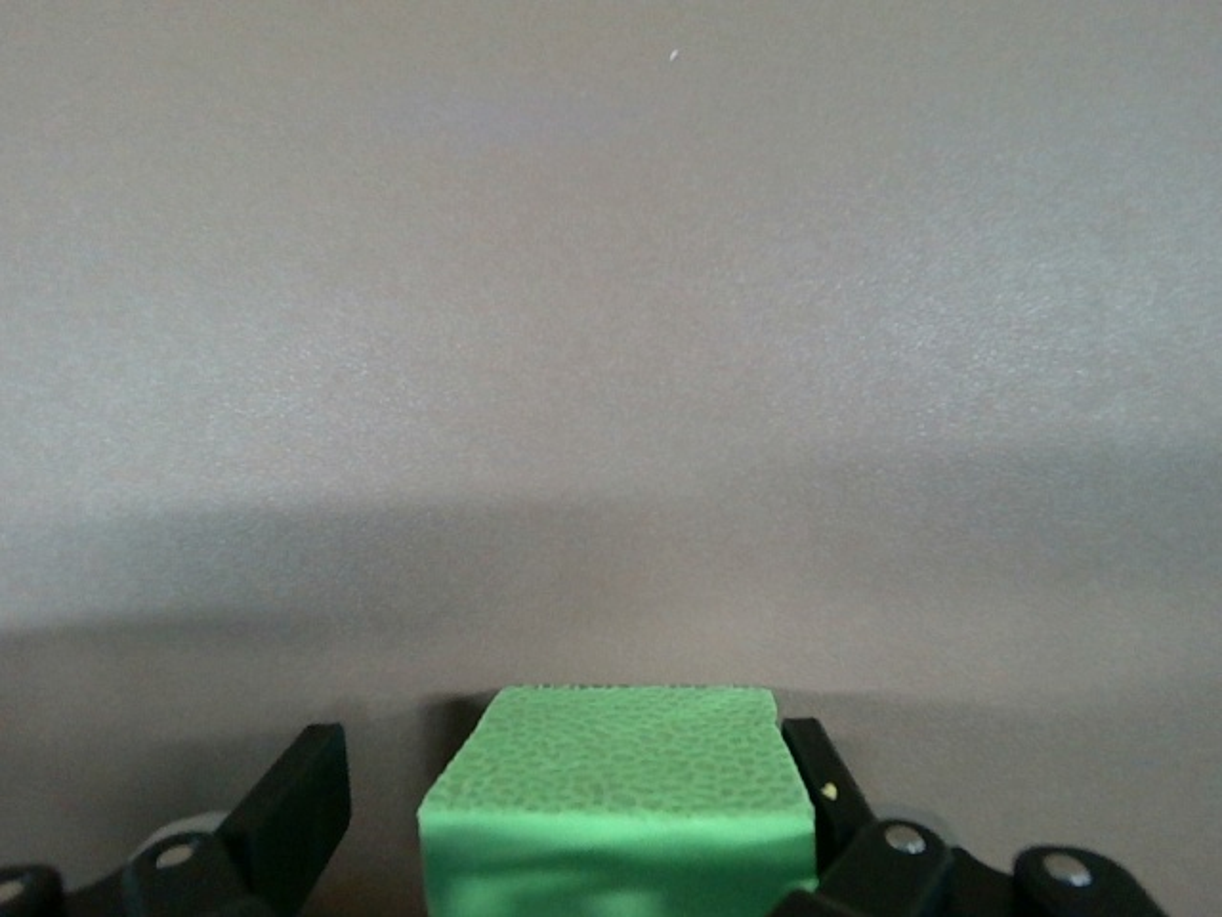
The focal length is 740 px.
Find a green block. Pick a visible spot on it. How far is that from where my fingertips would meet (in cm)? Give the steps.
Where the fingertips would meet: at (566, 730), depth ≈ 16.4 cm
Green block: at (587, 801), depth ≈ 11.4 cm
Forward = object depth − fingertip depth = 11.4 − 16.4 = -5.0 cm
Right of the fingertips ≈ 0.6 cm
Down from the fingertips ≈ -0.7 cm
Distance = √(forward² + right² + down²) = √((-5.0)² + 0.6² + (-0.7)²) = 5.1 cm
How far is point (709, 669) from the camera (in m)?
0.164
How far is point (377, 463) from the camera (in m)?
0.170
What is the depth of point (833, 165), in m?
0.160
